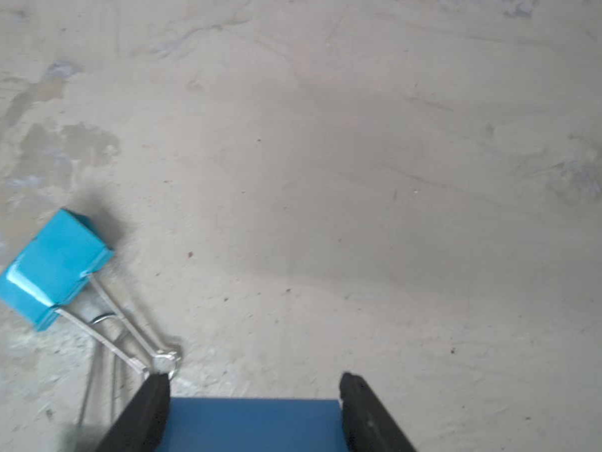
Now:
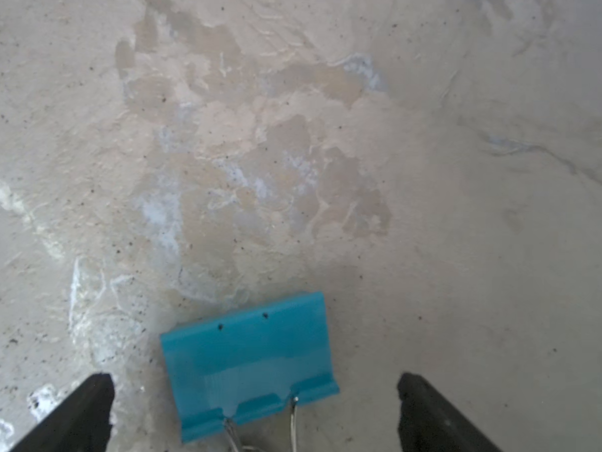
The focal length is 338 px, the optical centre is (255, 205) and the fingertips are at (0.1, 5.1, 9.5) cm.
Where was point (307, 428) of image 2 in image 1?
[128, 285]
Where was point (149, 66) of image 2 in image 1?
out of view
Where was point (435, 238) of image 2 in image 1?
[152, 131]
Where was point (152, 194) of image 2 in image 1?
out of view
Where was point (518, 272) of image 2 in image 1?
[213, 113]
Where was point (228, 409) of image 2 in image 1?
[54, 300]
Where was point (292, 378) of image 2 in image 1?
[81, 264]
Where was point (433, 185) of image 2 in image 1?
[135, 103]
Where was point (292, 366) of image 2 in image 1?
[74, 257]
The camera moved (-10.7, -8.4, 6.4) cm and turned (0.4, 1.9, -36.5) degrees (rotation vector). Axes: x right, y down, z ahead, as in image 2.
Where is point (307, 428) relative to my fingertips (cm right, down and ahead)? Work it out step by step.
In image 1: (128, 285)
Lens distortion: small
Without the rotation = (128, 285) rotated by (-0.4, -1.9, 36.5) degrees = (92, 192)
Disparity in y = 192 − 428 = -236 px
Pixels from centre = 192 − 205 = -13 px
Depth = (focal length × move down − pixels from centre × move ahead) ÷ disparity = (338 × (-8.4) − (-13) × 6.4) ÷ (-236) = (-2839.2 − (-83.2)) ÷ (-236) = -2756 ÷ (-236) = 11.7 cm
Right of the camera ≈ 1.8 cm
Down from the camera ≈ 7.2 cm
From the fingertips = (right, down, depth) − fingertips = (1.8, 7.2, 11.7) − (0.1, 5.1, 9.5) = (1.7, 2.1, 2.2) cm
Between the fingers? no
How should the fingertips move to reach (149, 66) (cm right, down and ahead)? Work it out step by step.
In image 1: out of view, so can't triangulate
Estimated depth ≈ 13.6 cm
Right of the camera ≈ -4.3 cm
Down from the camera ≈ -5.2 cm
From the fingertips = (right, down, depth) − fingertips = (-4.3, -5.2, 13.6) − (0.1, 5.1, 9.5) = (-4.4, -10.3, 4.1) cm
Between the fingers? no
